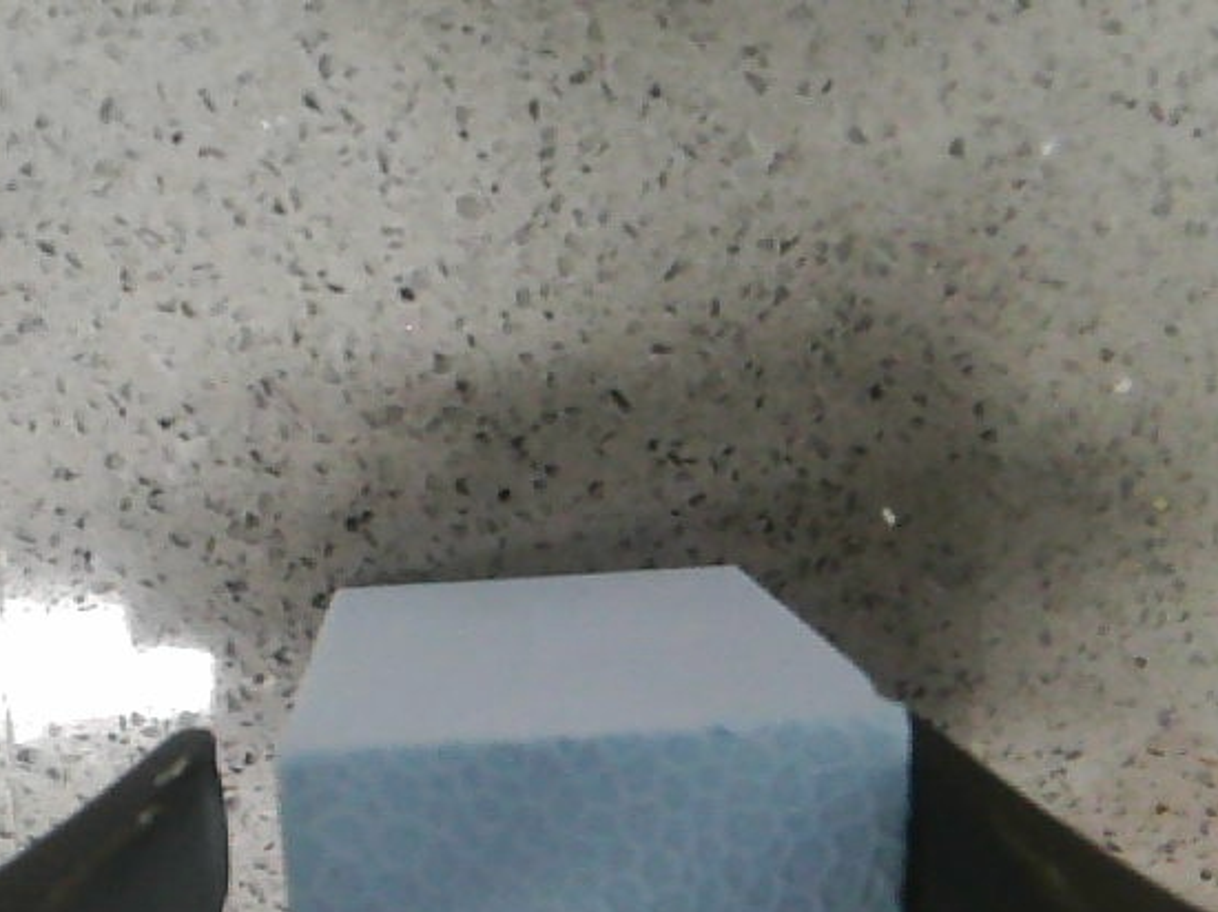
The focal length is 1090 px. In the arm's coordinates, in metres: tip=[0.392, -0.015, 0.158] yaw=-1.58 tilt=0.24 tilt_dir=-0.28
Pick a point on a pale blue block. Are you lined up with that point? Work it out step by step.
Pale blue block: at (594, 809)
Going straight down, the gripper lands at: (567, 805)
Error right in the image ≈ 0.001 m
Error up in the image ≈ 0.005 m
Image right, in the arm's axes = (cos(yaw), sin(yaw)) = (cos(-1.58), sin(-1.58)) = (-0.009, -1.000)
Image up, in the arm's axes = (-sin(yaw), cos(yaw)) = (1.000, -0.009)
Move = error right * image right + error up * image up = 0.001 * (-0.009, -1.000) + 0.005 * (1.000, -0.009) = (0.005, -0.001) m
New position = tip + move = (0.392, -0.015) + (0.005, -0.001) = (0.397, -0.016) m
Length of the move = sqrt(0.005^2 + (-0.001)^2) = 0.005 m
Lined up (within 0.02 m)? 0.005 < 0.02, so yes
